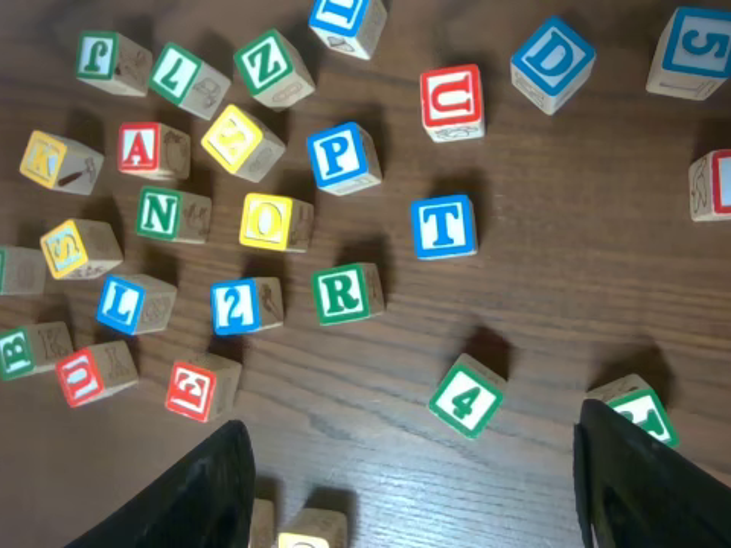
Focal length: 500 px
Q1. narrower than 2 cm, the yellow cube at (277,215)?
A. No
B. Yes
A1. A

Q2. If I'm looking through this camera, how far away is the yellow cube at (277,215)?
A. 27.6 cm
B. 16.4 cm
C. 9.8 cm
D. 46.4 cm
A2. A

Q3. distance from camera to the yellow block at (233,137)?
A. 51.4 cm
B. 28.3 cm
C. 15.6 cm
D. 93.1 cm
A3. B

